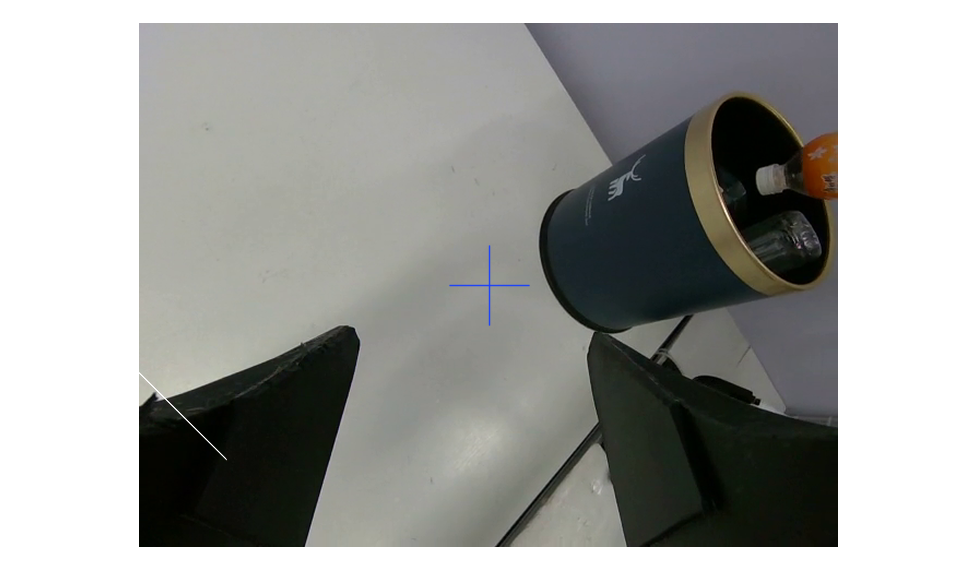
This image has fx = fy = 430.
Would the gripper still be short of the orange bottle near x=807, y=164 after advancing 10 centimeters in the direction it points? Yes
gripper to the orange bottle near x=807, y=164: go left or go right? Right
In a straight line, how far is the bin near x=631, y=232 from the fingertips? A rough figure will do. Around 37 centimeters
